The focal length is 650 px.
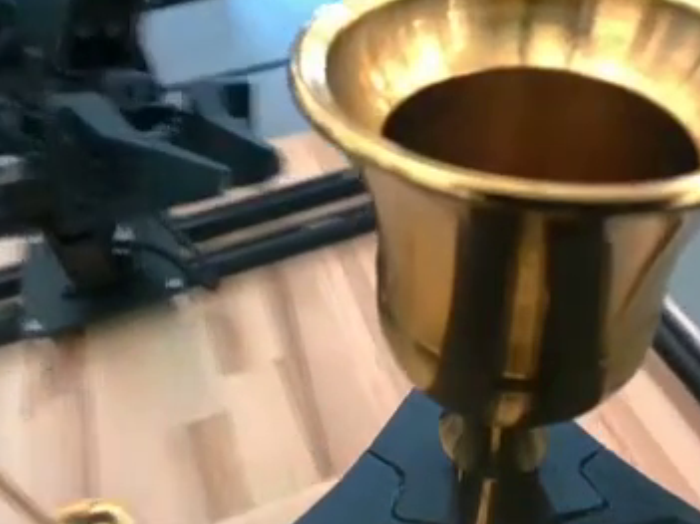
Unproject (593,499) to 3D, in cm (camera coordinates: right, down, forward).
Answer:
(2.4, 2.3, 6.1)

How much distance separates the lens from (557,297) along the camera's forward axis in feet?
0.197

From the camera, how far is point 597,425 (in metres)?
0.407

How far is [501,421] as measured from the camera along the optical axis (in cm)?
7.1

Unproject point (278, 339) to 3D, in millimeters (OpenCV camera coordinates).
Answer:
(-53, 59, 494)

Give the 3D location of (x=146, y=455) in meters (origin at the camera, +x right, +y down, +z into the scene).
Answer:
(-0.134, 0.129, 0.436)

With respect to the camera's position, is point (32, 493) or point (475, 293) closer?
point (475, 293)

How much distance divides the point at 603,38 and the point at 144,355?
468mm

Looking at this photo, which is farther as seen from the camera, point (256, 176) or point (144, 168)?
point (256, 176)

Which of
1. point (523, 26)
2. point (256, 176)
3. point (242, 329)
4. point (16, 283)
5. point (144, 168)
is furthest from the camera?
point (16, 283)

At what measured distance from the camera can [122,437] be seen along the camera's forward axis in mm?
449

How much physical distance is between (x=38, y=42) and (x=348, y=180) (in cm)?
31.3

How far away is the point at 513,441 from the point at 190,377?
0.433 m

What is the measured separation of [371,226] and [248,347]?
0.155 metres

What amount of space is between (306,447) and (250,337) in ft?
0.359

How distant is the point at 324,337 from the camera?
19.30 inches

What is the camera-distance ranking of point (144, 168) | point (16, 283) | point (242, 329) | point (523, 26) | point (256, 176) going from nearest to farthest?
point (523, 26) → point (144, 168) → point (256, 176) → point (242, 329) → point (16, 283)

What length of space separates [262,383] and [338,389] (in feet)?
0.184

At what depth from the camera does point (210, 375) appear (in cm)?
47.7

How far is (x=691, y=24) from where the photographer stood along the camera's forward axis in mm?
76

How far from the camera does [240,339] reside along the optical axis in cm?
49.9

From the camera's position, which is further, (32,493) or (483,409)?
(32,493)

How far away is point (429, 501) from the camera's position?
6.2cm
